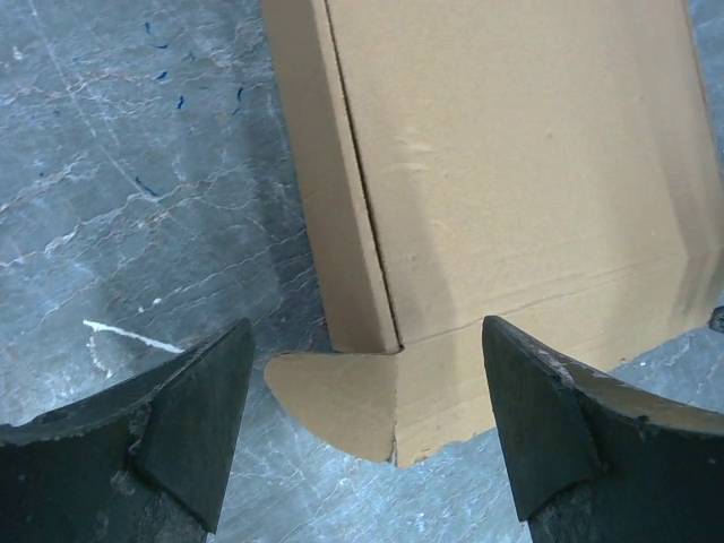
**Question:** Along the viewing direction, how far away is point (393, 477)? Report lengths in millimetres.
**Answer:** 232 millimetres

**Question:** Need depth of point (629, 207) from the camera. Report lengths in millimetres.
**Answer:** 235 millimetres

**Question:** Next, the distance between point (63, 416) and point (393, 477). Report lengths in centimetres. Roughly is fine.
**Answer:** 19 centimetres

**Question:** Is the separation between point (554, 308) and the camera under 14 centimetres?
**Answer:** no

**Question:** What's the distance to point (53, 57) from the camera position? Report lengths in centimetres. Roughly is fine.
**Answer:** 18 centimetres

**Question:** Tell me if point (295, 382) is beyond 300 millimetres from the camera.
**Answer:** no

